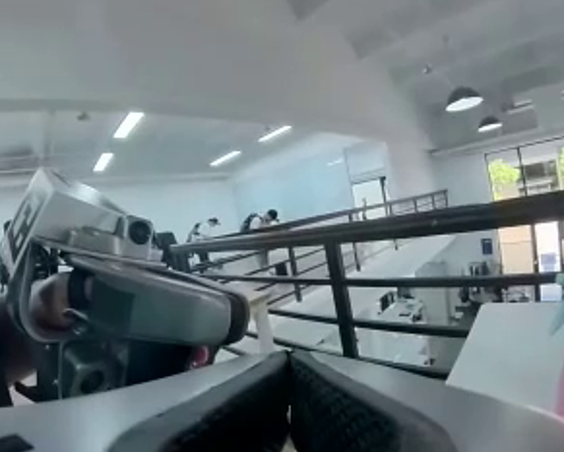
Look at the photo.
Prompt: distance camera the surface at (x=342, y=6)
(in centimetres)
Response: 350.2 centimetres

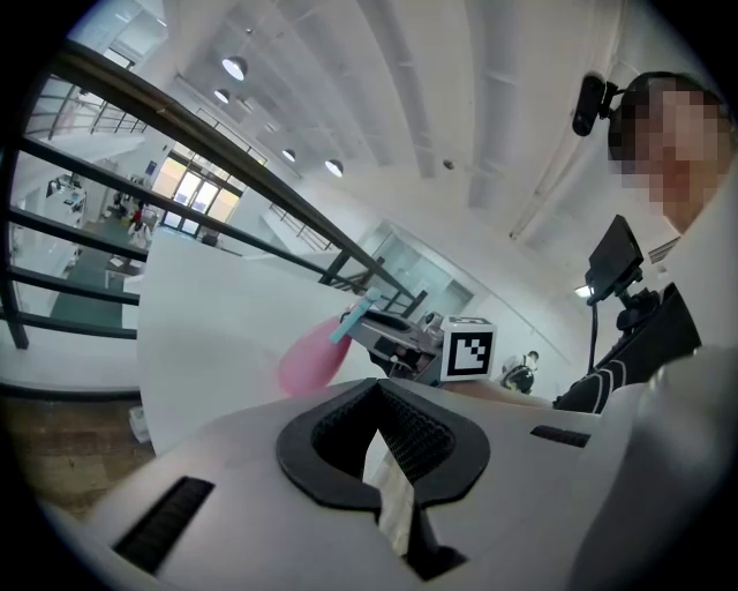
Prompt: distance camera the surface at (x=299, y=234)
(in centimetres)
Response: 536.2 centimetres

